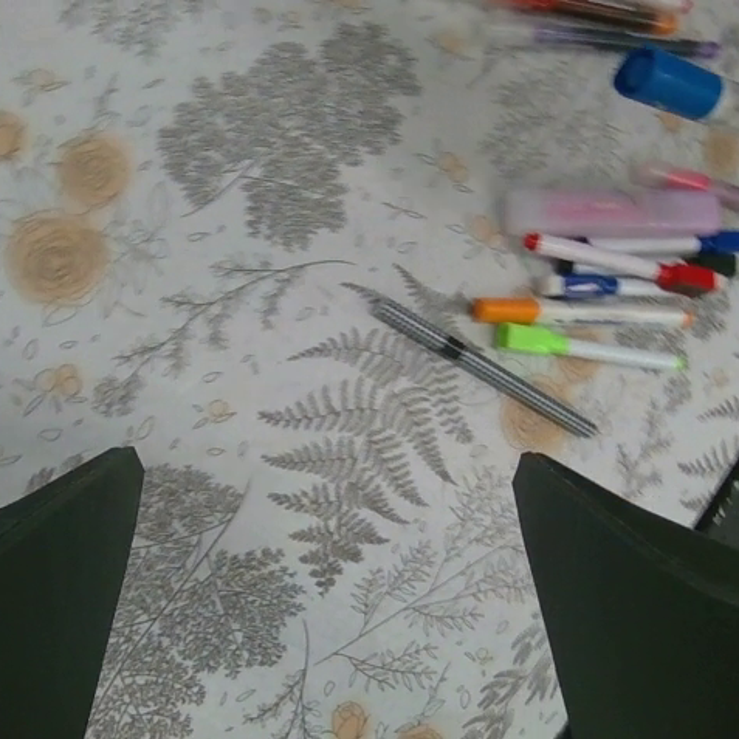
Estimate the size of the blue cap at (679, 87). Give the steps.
True span ~ 3.2 cm
Opposite edges: (621, 66), (718, 101)
Apparent span = sqrt((718 - 621)**2 + (101 - 66)**2) = 103 px
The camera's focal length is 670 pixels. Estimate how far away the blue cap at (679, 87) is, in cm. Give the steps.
Depth = focal length * true span / apparent span = 670 * 3.2 / 103 = 20.8 cm
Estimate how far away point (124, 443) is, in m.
0.287
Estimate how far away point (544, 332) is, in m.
0.328
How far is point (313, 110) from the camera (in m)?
0.310
